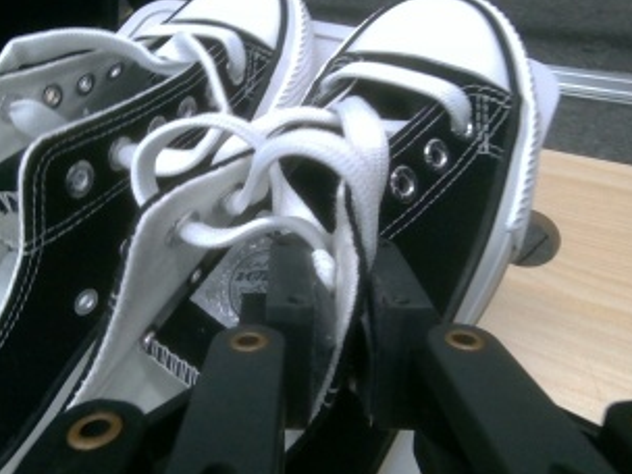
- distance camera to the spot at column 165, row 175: 12.3 cm
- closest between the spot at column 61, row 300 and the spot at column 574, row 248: The spot at column 61, row 300
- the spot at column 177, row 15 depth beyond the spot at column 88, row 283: 8.9 cm
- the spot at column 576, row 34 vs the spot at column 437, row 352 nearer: The spot at column 437, row 352
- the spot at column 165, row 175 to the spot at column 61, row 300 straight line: 4.2 cm
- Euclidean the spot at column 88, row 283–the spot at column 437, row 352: 8.5 cm
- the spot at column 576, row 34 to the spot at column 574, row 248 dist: 122.8 cm
